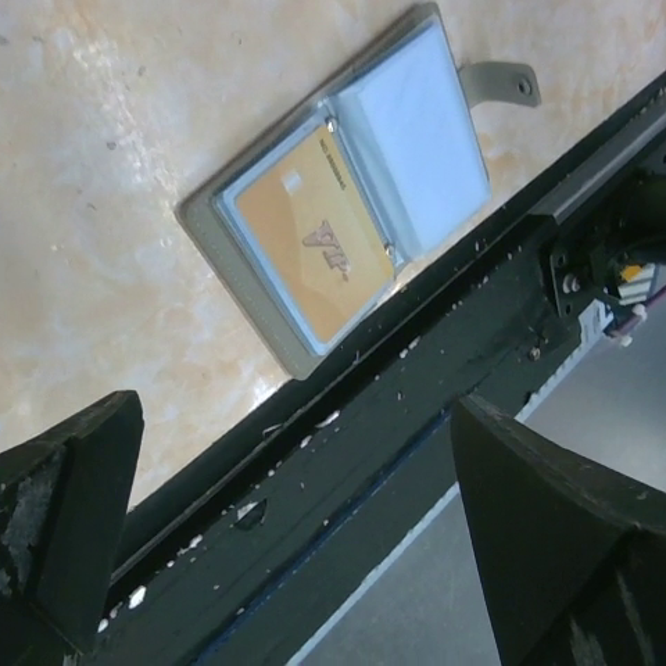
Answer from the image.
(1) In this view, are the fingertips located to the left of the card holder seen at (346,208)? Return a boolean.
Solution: True
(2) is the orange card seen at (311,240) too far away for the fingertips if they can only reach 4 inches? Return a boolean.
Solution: True
